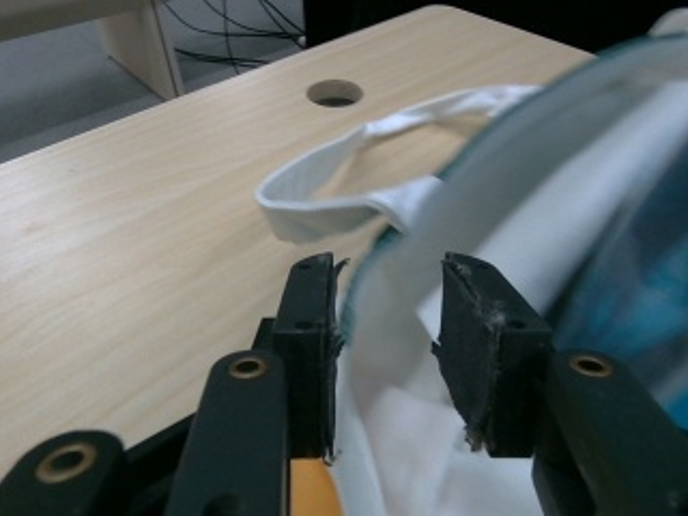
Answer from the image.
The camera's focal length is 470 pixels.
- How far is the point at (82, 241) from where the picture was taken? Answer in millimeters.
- 292 millimeters.
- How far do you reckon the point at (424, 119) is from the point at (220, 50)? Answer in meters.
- 1.942 meters.
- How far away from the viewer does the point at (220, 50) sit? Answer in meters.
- 2.050 meters.
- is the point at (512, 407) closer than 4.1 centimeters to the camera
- No.
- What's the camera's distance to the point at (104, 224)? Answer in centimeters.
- 30.2 centimeters.
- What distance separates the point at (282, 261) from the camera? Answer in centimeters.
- 28.3 centimeters.
